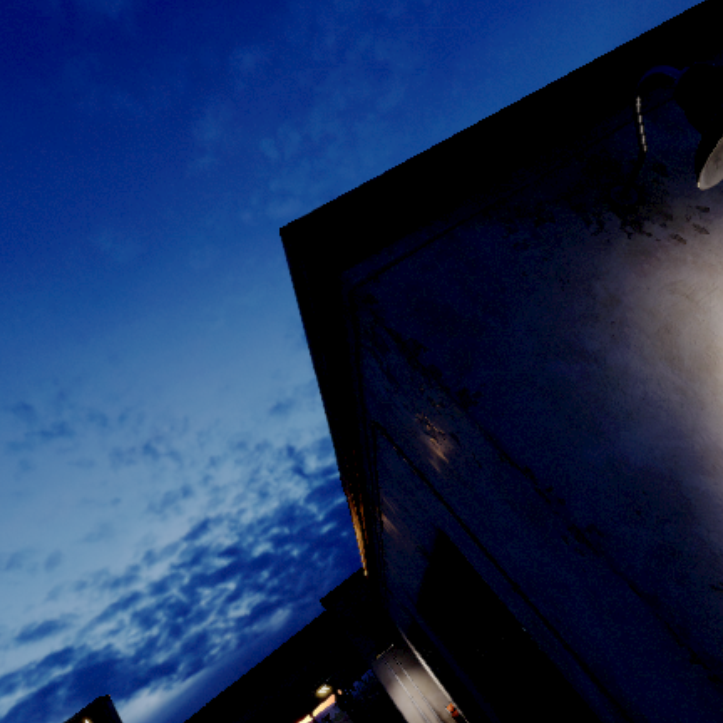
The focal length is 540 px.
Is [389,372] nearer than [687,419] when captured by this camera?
No

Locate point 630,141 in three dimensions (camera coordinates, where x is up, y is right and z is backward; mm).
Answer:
(986, 1229, -2457)

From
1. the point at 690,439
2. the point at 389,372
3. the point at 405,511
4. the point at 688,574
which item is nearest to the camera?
the point at 688,574

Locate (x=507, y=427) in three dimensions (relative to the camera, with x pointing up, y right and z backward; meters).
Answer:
(-0.22, 0.49, -1.74)

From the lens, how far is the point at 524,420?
1.75 m

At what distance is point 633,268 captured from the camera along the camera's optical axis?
6.78ft

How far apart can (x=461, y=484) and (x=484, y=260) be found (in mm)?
931

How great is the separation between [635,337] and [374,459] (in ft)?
6.01

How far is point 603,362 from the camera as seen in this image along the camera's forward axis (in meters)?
1.85

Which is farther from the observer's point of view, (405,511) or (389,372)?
(405,511)

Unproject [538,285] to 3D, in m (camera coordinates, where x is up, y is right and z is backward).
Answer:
(0.28, 0.69, -2.05)

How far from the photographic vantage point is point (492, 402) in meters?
1.79

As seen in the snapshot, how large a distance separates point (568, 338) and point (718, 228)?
2.89ft

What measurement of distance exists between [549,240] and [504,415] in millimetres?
830

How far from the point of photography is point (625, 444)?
5.52 ft

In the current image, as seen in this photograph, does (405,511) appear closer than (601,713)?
No

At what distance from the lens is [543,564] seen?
1.94 m

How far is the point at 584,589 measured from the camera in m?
1.74

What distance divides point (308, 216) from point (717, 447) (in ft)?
5.51

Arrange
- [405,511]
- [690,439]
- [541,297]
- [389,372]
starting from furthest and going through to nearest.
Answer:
[405,511] > [389,372] > [541,297] > [690,439]

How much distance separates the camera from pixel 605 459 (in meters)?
1.66

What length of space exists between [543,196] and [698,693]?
6.21 ft

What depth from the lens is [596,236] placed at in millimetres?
2163
